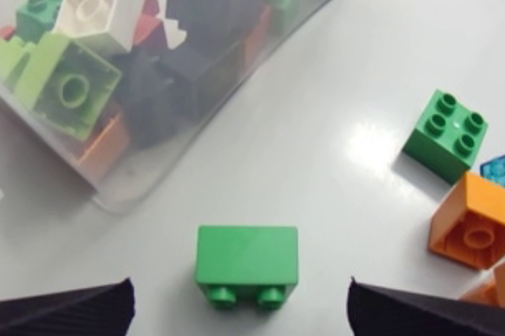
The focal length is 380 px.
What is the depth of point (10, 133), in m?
0.176
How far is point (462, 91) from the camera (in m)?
0.180
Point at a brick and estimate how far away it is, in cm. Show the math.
Location: (247, 262)
Endpoints: (196, 268), (297, 268)
Span in the image = 297 - 196 = 101 px
Physical span ≈ 3.1 cm
Depth = focal length * physical span / span in the image = 380 * 3.1 / 101 = 11.7 cm
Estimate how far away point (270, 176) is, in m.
0.160
